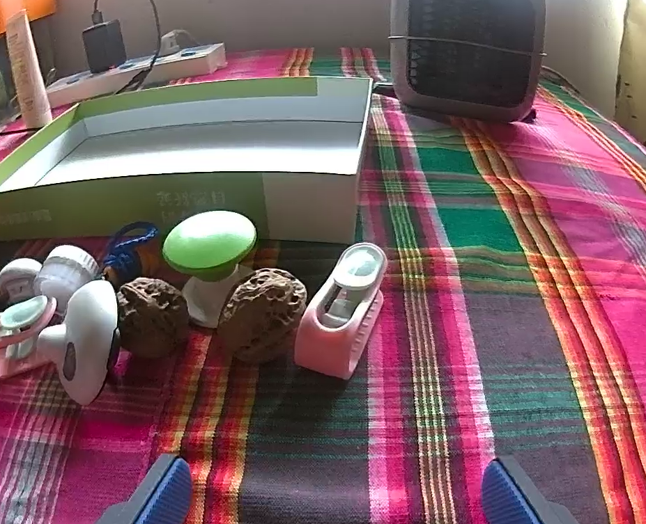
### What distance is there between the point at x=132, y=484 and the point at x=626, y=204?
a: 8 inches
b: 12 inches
b

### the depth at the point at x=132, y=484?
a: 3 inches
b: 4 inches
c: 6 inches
b

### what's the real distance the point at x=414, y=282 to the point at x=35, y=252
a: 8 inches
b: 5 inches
a

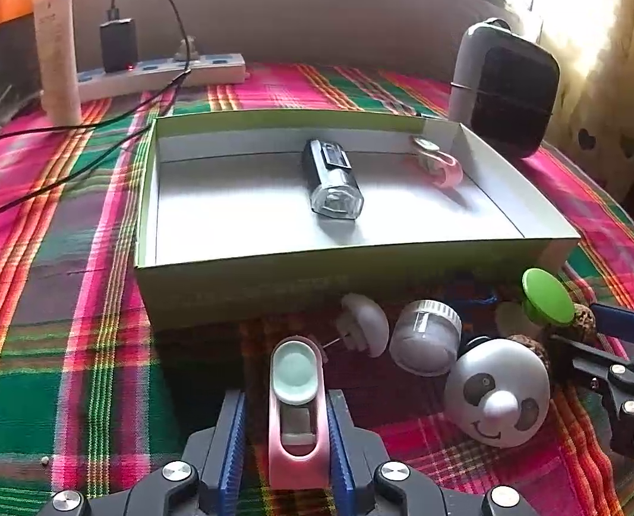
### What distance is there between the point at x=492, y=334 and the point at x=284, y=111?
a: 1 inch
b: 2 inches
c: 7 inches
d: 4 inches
c

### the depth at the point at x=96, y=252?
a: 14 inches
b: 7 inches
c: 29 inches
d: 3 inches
b

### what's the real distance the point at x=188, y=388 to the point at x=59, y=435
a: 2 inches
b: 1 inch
a

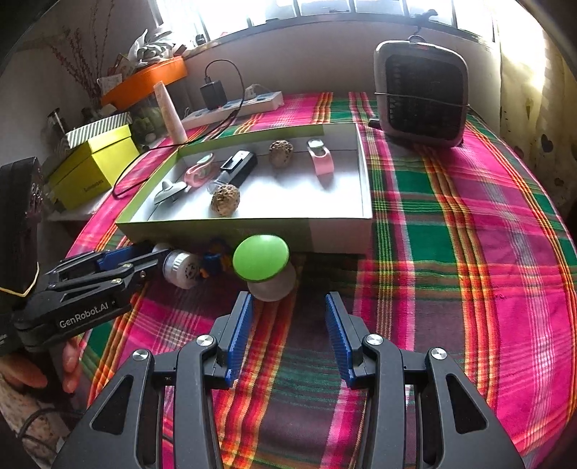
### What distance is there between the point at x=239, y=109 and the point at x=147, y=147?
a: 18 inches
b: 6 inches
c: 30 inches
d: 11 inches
d

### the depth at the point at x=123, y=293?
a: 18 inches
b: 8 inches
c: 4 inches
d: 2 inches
c

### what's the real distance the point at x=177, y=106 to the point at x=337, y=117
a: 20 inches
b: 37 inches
a

